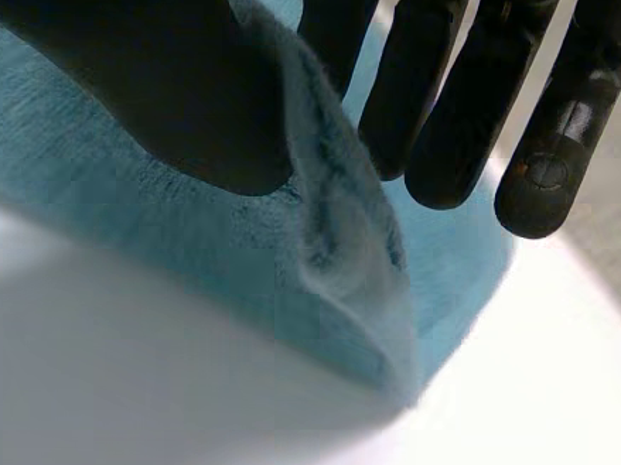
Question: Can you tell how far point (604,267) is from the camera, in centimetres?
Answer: Around 54.6 cm.

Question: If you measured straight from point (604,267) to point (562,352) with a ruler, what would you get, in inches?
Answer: Around 7.0 in.

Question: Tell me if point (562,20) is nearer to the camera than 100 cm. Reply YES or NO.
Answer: YES.

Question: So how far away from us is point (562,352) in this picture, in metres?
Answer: Around 0.417 m.

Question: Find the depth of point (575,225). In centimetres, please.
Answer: Around 55.1 cm.

